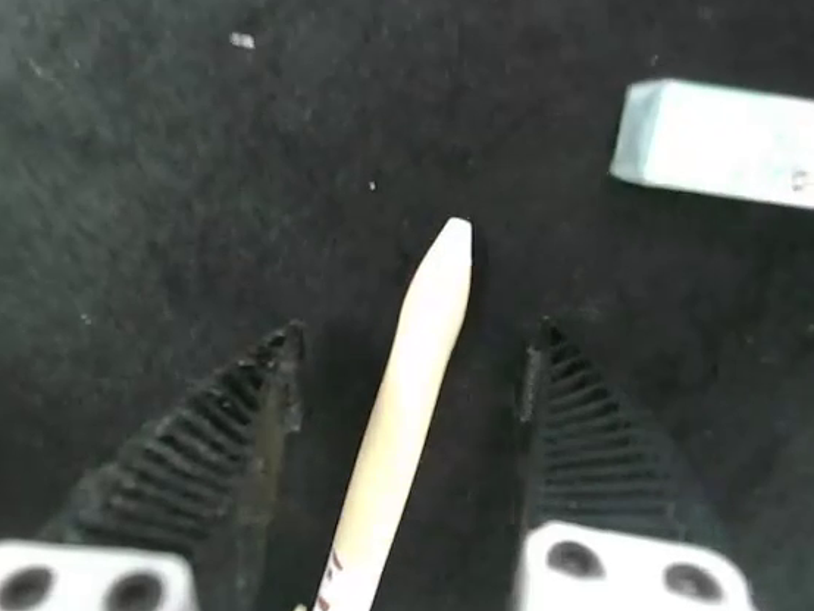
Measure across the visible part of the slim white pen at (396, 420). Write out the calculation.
Physical size ≈ 1.2 cm
Edge pixels: (372, 413), (428, 431)
Apparent size = √((428 − 372)² + (431 − 413)²) = 59 px
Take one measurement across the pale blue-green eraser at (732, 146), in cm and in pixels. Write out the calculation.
Physical size ≈ 1.8 cm
Edge pixels: (725, 198), (740, 90)
Apparent size = √((740 − 725)² + (198 − 90)²) = 109 px
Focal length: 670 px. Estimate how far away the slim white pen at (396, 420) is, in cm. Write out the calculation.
Depth = focal length × physical size ÷ apparent size = 670 × 1.2 ÷ 59 = 13.6 cm
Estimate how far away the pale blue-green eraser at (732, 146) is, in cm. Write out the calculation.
Depth = focal length × physical size ÷ apparent size = 670 × 1.8 ÷ 109 = 11.1 cm
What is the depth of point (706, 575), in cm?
7.6
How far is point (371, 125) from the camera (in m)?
0.128
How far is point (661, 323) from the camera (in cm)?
13.3
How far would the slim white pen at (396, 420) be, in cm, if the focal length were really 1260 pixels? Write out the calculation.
Depth = focal length × physical size ÷ apparent size = 1260 × 1.2 ÷ 59 = 25.6 cm
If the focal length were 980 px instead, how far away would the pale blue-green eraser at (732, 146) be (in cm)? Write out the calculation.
Depth = focal length × physical size ÷ apparent size = 980 × 1.8 ÷ 109 = 16.2 cm
